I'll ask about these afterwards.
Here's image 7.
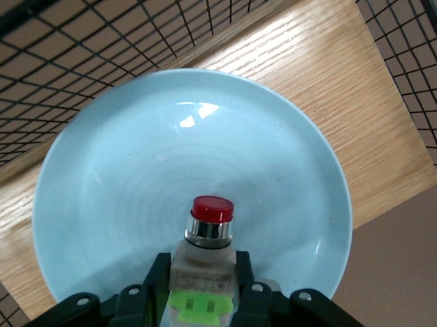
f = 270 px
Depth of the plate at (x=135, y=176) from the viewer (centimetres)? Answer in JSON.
{"answer_cm": 17.0}
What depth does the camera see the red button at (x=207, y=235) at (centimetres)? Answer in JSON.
{"answer_cm": 14.1}
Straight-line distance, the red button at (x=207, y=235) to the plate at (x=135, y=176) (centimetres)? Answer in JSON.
{"answer_cm": 6.2}
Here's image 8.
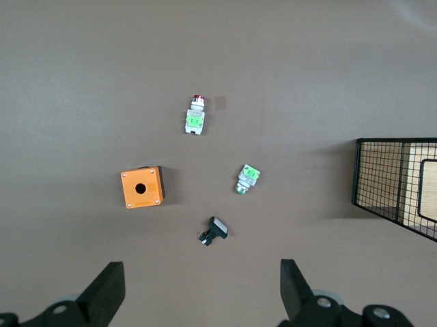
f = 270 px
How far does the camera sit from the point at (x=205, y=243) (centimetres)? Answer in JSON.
{"answer_cm": 60.8}
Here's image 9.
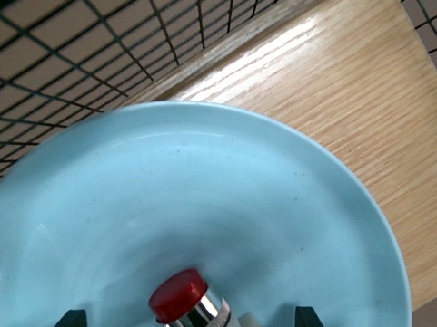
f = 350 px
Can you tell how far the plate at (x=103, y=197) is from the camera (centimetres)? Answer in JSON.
{"answer_cm": 14.8}
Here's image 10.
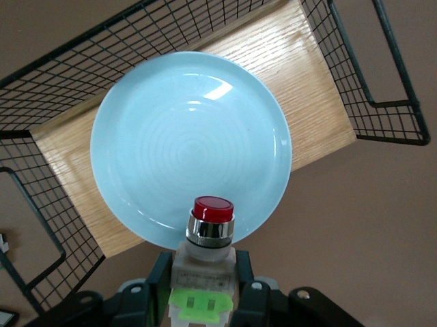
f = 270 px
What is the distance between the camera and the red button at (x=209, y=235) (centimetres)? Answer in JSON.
{"answer_cm": 13.8}
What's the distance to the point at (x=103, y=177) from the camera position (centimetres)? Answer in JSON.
{"answer_cm": 25.2}
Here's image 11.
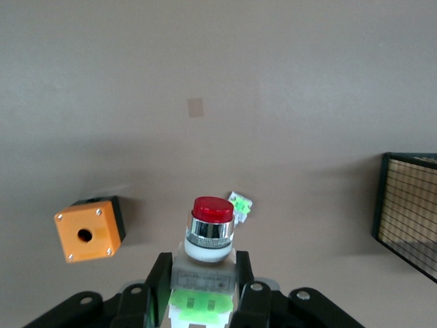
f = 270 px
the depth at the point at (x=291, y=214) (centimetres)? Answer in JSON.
{"answer_cm": 46.4}
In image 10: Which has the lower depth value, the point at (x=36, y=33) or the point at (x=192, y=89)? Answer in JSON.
{"answer": "point at (x=192, y=89)"}
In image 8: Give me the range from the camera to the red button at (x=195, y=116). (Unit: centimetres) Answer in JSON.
{"answer_cm": 56.9}
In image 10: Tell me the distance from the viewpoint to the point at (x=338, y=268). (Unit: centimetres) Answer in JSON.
{"answer_cm": 45.6}
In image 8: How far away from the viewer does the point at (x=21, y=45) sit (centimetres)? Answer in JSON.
{"answer_cm": 56.1}
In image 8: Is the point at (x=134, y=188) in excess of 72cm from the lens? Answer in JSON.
{"answer": false}
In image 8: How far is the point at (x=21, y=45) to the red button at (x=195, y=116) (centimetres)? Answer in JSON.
{"answer_cm": 40.3}
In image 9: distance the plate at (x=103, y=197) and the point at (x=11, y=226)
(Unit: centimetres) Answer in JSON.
{"answer_cm": 3.8}
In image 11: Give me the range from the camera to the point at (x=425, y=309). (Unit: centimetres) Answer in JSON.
{"answer_cm": 52.1}
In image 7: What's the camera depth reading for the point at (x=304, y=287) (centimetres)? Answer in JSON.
{"answer_cm": 17.5}
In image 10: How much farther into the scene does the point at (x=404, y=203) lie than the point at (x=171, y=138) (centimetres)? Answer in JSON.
{"answer_cm": 17.7}
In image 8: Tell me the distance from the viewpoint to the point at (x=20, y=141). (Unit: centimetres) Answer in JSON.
{"answer_cm": 58.3}
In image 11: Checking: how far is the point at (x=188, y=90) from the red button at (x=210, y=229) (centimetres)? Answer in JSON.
{"answer_cm": 31.6}
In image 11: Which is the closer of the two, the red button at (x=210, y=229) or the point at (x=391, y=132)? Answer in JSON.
{"answer": "red button at (x=210, y=229)"}
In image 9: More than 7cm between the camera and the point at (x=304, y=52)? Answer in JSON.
{"answer": true}
